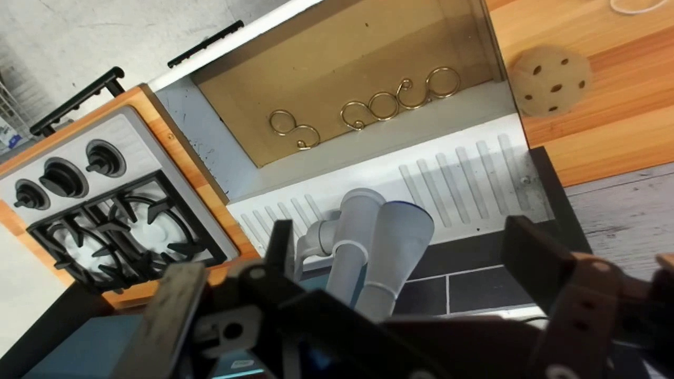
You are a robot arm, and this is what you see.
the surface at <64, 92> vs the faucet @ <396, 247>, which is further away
surface at <64, 92>
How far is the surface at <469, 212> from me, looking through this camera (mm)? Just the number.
397
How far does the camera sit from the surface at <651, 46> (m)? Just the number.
0.274
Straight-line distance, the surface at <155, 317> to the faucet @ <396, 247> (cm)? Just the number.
17.9
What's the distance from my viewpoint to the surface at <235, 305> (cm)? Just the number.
11.0
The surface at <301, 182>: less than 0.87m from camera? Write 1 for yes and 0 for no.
1
